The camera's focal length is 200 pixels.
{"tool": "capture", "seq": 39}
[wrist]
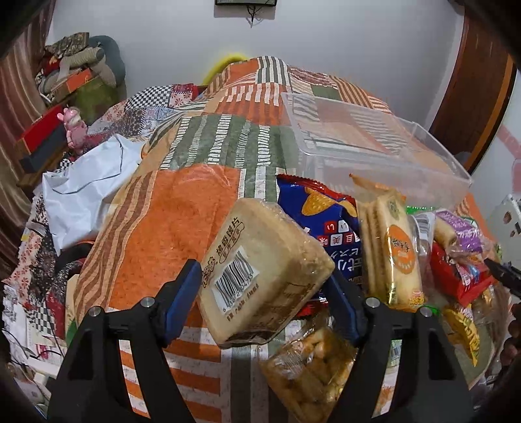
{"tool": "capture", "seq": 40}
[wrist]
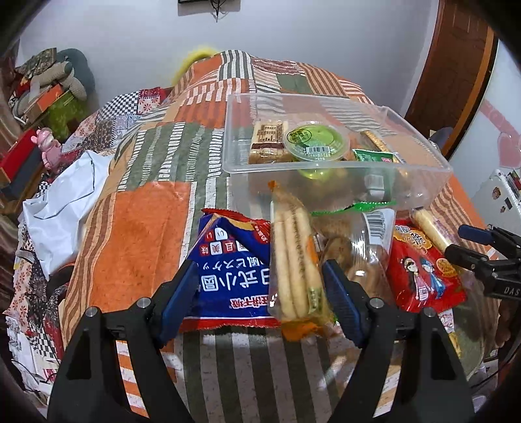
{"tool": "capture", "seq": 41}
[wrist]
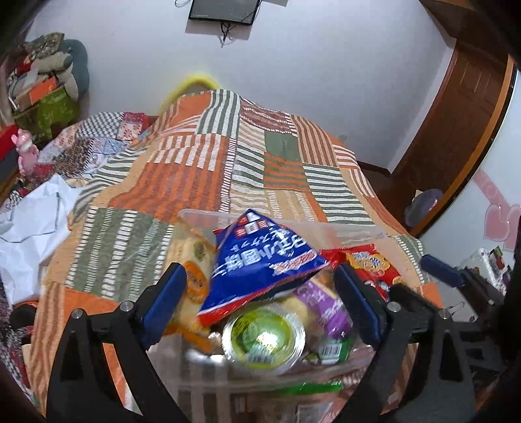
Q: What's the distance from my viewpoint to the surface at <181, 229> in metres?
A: 0.154 m
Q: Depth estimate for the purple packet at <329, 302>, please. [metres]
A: 0.138 m
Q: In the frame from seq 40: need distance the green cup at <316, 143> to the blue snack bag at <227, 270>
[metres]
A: 0.119 m
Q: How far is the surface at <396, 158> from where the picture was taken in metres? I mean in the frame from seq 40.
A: 0.208 m
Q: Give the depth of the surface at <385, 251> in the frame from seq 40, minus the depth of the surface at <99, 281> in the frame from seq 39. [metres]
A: -0.038 m
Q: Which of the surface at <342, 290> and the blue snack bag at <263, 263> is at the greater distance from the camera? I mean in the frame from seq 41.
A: the blue snack bag at <263, 263>
